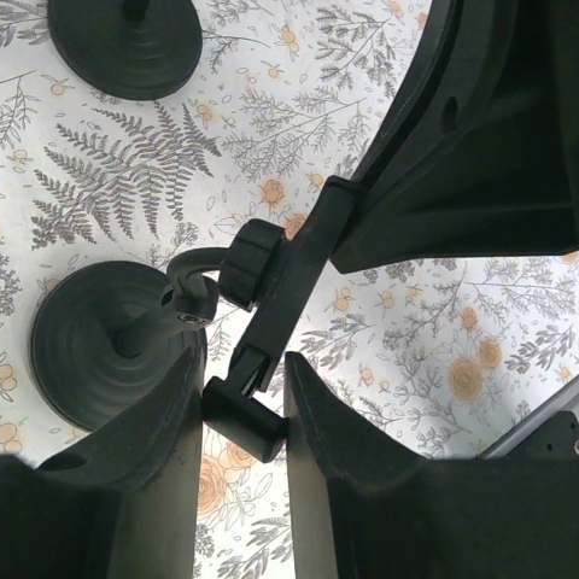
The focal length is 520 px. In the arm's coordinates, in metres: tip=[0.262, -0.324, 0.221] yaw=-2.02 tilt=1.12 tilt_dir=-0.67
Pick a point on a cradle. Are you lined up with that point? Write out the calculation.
Cradle: pixel (284, 282)
Spot straight below the gripper: (245, 360)
Offset right in the picture ≈ 0.007 m
Offset up in the picture ≈ 0.021 m
Picture right, in the arm's axes = (cos(yaw), sin(yaw)) = (cos(-2.02), sin(-2.02)) = (-0.434, -0.901)
Picture up, in the arm's axes = (-sin(yaw), cos(yaw)) = (0.901, -0.434)
Move = offset right · picture right + offset up · picture up = 0.007 · (-0.434, -0.901) + 0.021 · (0.901, -0.434) = (0.016, -0.015) m
New position = tip + move = (0.262, -0.324) + (0.016, -0.015) = (0.278, -0.339) m
Distance to move = √(0.016² + (-0.015)²) = 0.022 m
Lined up (within 0.02 m)? 0.022 ≥ 0.02, so no
